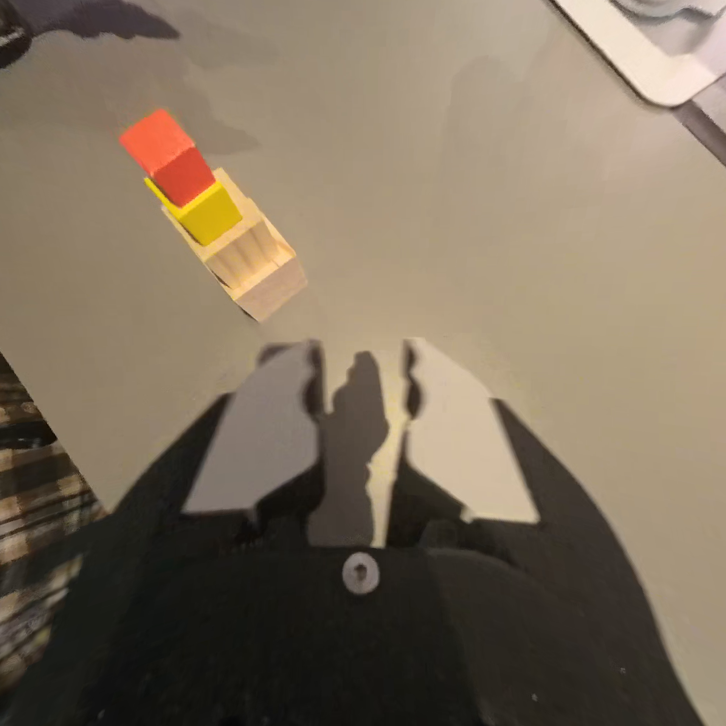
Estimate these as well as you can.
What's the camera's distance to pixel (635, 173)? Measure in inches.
10.5 in.
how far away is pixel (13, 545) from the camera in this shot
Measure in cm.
23.1 cm.
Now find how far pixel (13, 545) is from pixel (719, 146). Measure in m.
0.673 m.
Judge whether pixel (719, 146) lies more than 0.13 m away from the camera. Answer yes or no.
Yes.
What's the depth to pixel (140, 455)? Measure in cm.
22.9 cm.
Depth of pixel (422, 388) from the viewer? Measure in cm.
9.6 cm.
